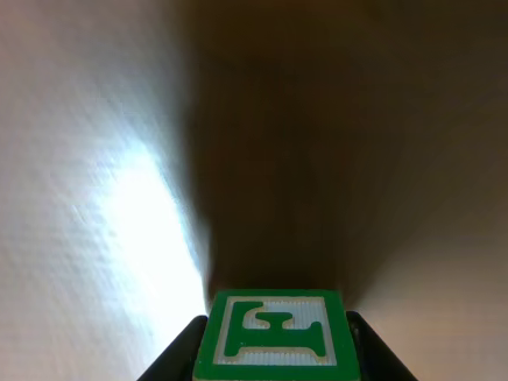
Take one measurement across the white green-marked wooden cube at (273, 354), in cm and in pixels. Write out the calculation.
Real span ≈ 3.1 cm
Opposite edges: (198, 354), (354, 354)
Span in pixels = 354 - 198 = 156 px
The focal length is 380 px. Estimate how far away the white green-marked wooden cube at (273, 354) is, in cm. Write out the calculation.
Distance from the camera = focal length × real span / span in pixels = 380 × 3.1 / 156 = 7.6 cm
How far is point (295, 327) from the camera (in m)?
0.082
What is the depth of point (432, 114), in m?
0.076
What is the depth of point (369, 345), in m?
0.075
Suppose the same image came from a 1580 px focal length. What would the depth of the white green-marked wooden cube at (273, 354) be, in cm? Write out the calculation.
Distance from the camera = focal length × real span / span in pixels = 1580 × 3.1 / 156 = 31.4 cm
